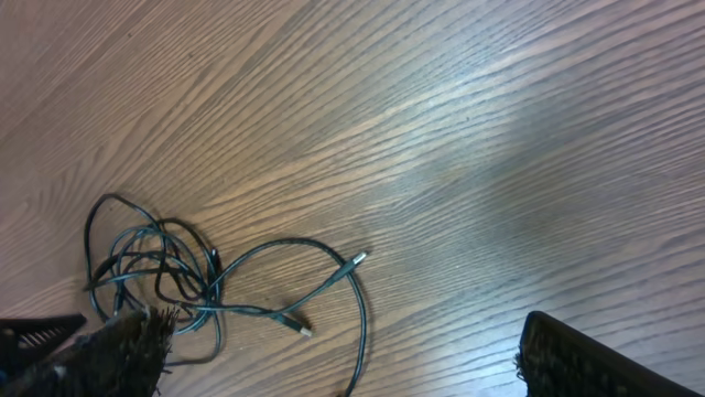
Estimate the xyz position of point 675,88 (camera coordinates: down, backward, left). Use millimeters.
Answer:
(-69, -226, -208)

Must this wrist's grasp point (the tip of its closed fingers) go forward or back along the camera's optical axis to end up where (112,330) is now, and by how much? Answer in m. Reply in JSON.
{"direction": "back", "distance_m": 0.020}

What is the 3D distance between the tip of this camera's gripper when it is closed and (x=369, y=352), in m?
0.272

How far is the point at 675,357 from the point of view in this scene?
0.824 feet

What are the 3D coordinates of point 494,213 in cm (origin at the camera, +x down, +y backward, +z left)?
(1.3, -27.8, -11.3)

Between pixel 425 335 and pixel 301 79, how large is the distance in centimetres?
25.3

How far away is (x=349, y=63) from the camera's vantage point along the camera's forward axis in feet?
0.979

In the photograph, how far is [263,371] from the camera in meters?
0.394

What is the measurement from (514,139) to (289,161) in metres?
0.193

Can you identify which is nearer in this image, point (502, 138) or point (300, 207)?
point (502, 138)

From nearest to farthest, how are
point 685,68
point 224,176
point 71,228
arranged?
point 685,68, point 224,176, point 71,228

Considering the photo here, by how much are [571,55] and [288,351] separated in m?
0.364

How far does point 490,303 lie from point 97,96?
0.473 meters

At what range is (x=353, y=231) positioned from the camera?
0.325 metres

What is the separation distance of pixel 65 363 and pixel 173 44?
0.373 metres

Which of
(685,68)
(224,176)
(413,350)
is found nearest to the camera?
(685,68)

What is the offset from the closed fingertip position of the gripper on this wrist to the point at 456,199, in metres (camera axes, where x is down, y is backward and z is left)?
(-0.033, -0.192, -0.086)

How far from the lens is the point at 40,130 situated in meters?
0.462

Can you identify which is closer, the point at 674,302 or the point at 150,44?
the point at 674,302

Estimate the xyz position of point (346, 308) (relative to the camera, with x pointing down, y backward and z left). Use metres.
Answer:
(0.107, -0.342, 0.003)

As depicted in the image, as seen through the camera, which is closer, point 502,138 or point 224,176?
point 502,138

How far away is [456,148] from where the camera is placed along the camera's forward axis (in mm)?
280

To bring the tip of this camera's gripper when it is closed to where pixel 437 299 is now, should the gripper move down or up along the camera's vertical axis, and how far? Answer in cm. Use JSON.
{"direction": "down", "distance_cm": 5.4}

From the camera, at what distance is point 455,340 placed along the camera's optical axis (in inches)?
12.11

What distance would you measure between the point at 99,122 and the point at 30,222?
220mm

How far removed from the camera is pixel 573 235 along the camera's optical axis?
0.261 m

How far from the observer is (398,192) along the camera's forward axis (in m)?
0.303
